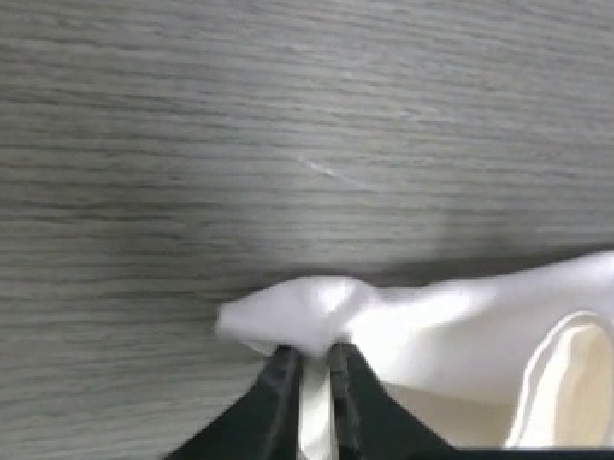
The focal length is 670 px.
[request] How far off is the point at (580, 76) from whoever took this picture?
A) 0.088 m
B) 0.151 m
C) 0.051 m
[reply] B)
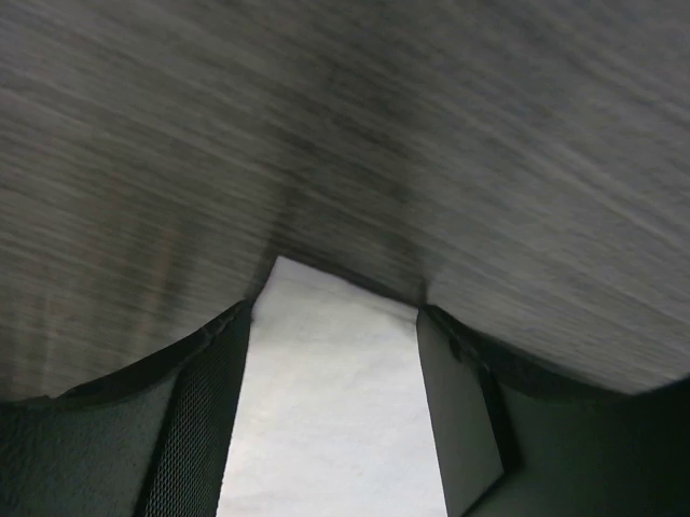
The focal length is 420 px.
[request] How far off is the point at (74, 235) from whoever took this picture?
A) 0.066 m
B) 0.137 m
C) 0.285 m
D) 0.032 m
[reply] B)
